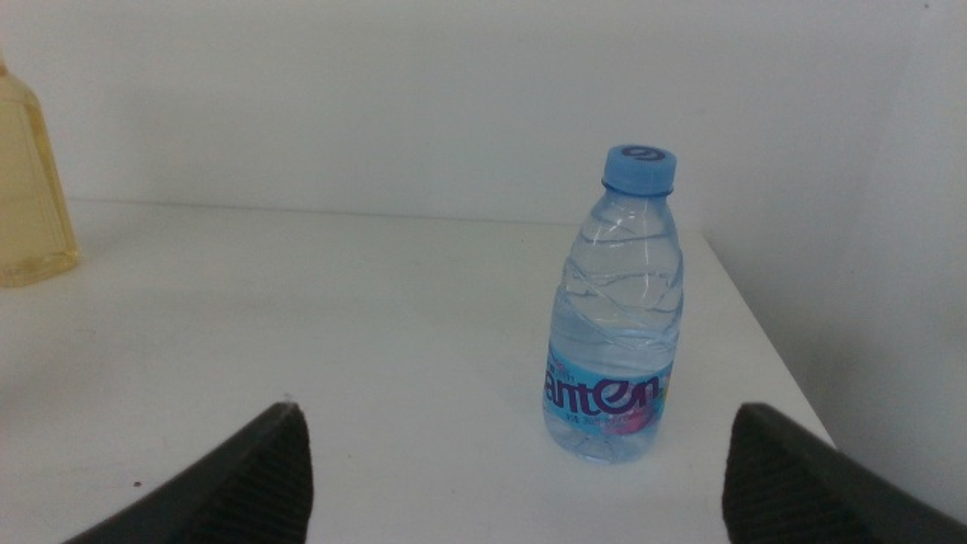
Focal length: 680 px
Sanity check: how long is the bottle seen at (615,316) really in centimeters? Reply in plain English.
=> Physically, the bottle seen at (615,316) is about 16.8 cm in length.
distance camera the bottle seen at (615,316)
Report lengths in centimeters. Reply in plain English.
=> In this image, the depth of the bottle seen at (615,316) is roughly 33.1 cm.
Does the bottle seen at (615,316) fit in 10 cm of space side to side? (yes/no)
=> Yes.
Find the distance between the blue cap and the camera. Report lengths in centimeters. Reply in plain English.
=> The blue cap appears at a camera distance of 30.5 cm.
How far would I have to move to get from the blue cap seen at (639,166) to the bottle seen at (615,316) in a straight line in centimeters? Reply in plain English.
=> Taking depth into account, the blue cap seen at (639,166) and the bottle seen at (615,316) are 7.3 cm apart.
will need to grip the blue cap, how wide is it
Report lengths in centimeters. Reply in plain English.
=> The real-world width of the blue cap is close to 2.9 cm.
